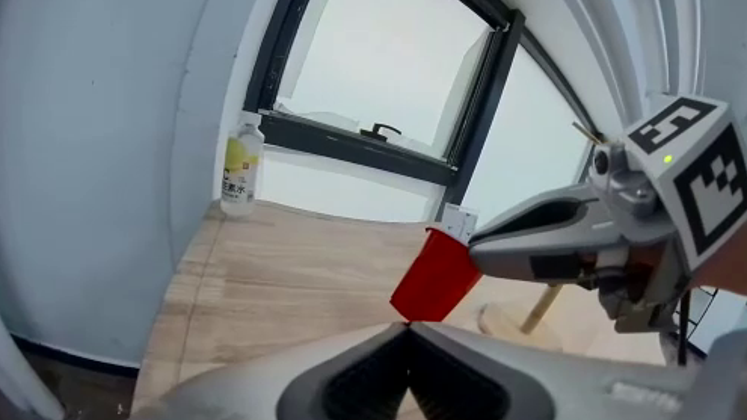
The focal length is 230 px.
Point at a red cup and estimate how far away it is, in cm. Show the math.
Position in the image: (436, 275)
Edges: (409, 267), (462, 296)
Size in the image = √((462 − 409)² + (296 − 267)²) = 60 px
Physical size ≈ 5.1 cm
Distance = focal length × physical size ÷ size in the image = 230 × 5.1 ÷ 60 = 19.6 cm
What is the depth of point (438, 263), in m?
0.18
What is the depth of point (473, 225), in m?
0.46
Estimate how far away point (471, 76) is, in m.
0.97
